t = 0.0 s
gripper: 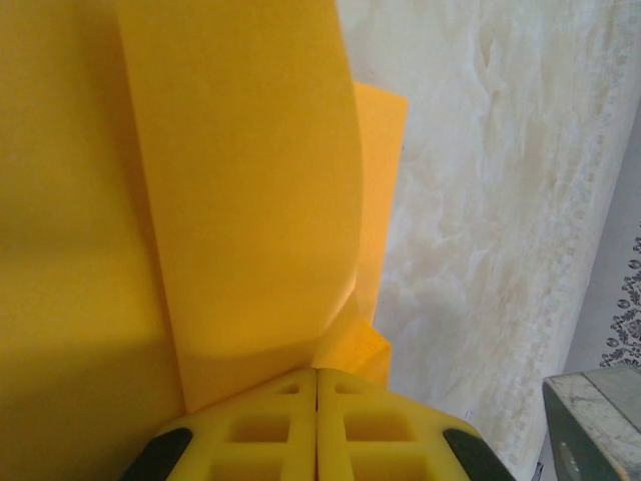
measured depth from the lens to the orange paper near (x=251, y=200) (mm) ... 66
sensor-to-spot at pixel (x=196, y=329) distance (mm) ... 66
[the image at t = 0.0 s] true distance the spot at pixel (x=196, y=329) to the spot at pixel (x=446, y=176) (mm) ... 97
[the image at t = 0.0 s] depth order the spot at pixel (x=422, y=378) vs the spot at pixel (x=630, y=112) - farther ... spot at pixel (x=630, y=112)
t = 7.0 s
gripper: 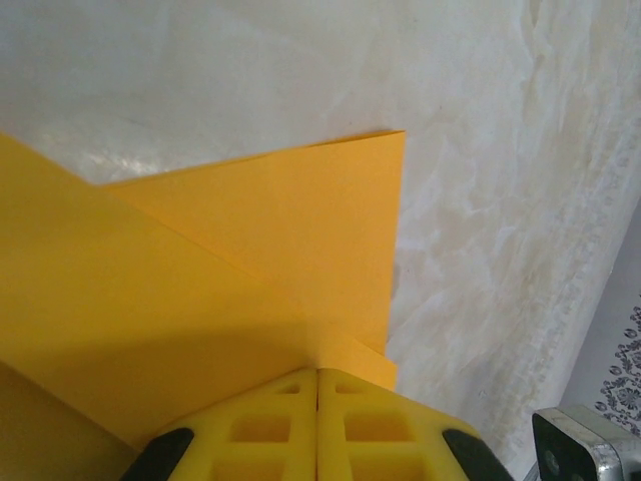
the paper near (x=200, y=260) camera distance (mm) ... 61
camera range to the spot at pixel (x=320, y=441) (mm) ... 62
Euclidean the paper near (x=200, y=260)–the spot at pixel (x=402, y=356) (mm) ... 87
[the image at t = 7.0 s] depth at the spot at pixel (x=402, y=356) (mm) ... 127
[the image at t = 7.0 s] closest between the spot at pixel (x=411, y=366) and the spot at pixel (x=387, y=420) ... spot at pixel (x=387, y=420)
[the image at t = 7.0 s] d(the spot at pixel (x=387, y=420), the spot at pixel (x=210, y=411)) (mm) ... 32
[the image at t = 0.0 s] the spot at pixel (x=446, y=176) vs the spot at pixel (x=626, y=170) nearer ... spot at pixel (x=446, y=176)
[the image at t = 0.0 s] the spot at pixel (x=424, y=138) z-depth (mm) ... 114
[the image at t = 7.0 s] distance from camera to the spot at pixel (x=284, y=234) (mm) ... 72
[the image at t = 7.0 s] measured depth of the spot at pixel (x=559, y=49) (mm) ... 148
